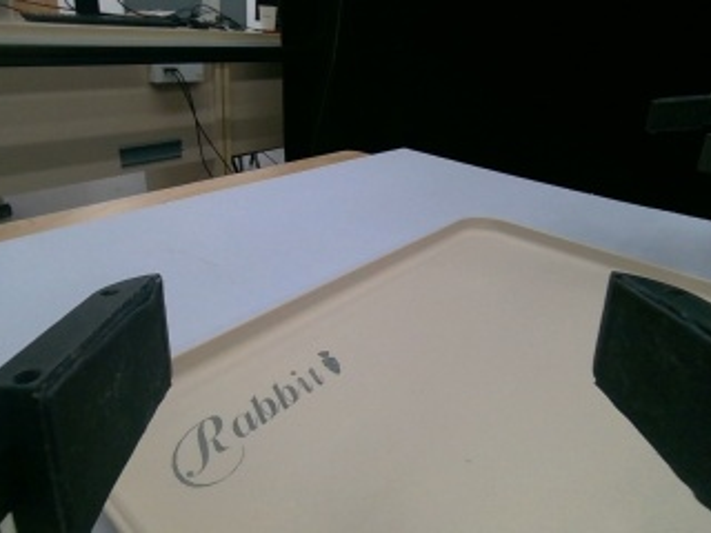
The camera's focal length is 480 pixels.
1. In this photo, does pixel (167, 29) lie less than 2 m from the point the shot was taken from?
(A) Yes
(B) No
(A)
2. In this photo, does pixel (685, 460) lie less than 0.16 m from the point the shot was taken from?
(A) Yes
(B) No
(A)
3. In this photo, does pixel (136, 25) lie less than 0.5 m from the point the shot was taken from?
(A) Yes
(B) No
(B)
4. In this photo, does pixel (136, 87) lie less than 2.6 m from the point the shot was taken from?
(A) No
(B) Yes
(B)
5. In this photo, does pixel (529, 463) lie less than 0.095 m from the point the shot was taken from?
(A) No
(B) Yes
(A)
